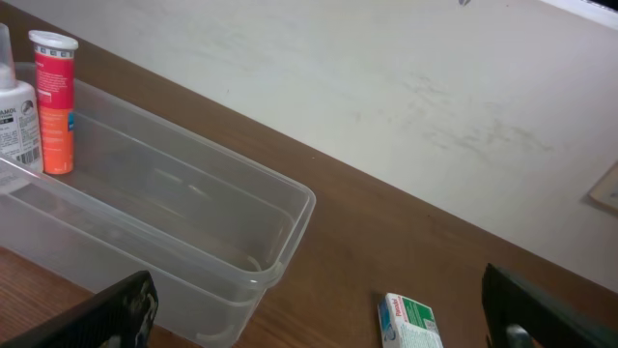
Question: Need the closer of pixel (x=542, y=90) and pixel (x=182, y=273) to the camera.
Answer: pixel (x=182, y=273)

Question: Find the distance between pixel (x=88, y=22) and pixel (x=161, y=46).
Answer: about 18.4 cm

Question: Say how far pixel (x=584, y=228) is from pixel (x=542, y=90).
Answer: about 28.9 cm

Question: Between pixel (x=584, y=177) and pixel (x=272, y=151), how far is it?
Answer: about 56.1 cm

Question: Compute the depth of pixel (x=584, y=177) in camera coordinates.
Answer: about 55.5 cm

